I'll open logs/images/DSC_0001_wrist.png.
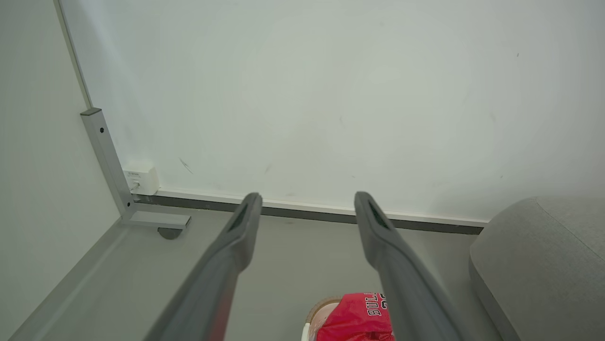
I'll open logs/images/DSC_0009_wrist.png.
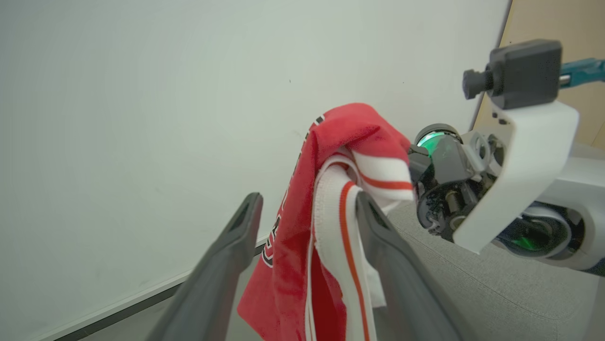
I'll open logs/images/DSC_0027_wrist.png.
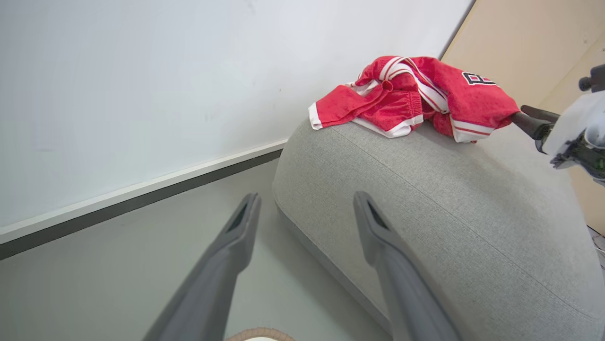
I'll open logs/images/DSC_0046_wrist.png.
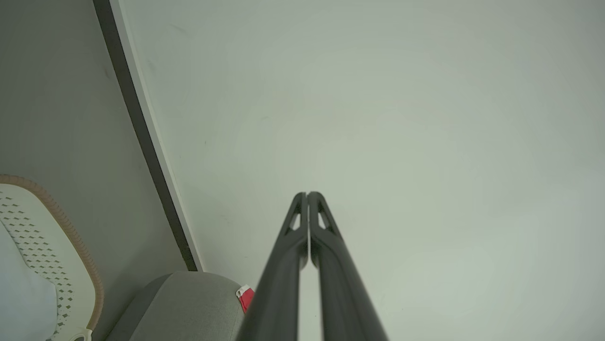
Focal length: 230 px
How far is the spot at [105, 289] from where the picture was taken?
555 mm
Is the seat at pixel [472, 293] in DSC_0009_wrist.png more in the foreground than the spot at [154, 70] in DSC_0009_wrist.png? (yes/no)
Yes
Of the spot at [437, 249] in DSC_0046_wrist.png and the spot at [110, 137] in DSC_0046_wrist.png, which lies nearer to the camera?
The spot at [110, 137] in DSC_0046_wrist.png
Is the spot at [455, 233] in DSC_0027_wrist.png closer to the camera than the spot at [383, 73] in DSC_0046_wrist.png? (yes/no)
Yes
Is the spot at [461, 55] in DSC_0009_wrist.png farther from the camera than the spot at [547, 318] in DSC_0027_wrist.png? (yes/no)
Yes
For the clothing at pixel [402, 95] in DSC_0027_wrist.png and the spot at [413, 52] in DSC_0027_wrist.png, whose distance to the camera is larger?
The spot at [413, 52] in DSC_0027_wrist.png
